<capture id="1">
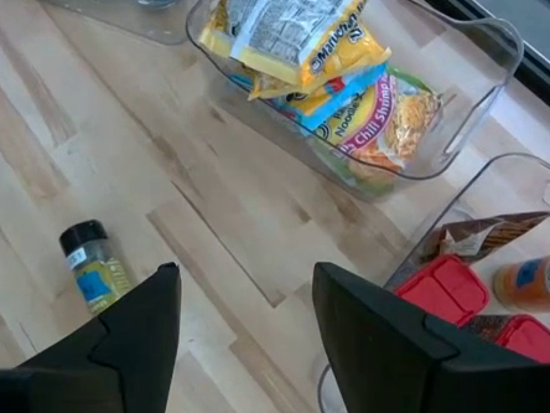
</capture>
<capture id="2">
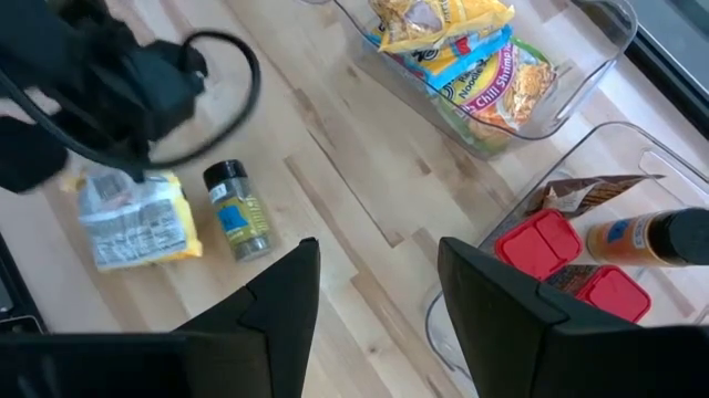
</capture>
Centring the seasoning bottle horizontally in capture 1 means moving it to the right.
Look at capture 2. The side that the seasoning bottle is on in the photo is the left.
